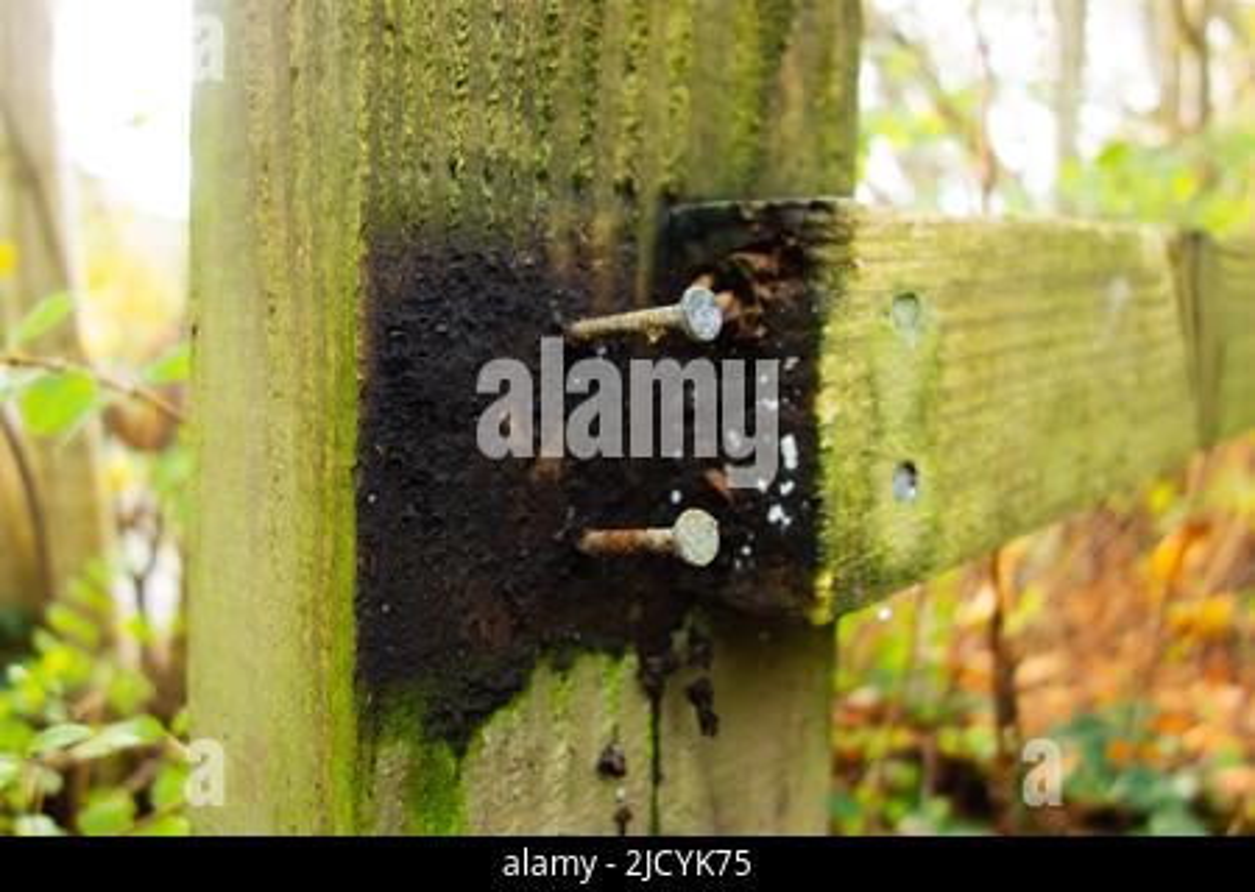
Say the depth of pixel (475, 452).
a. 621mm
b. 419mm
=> b
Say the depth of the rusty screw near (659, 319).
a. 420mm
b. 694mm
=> a
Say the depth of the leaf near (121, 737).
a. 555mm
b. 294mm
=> a
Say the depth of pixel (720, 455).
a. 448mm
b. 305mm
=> a
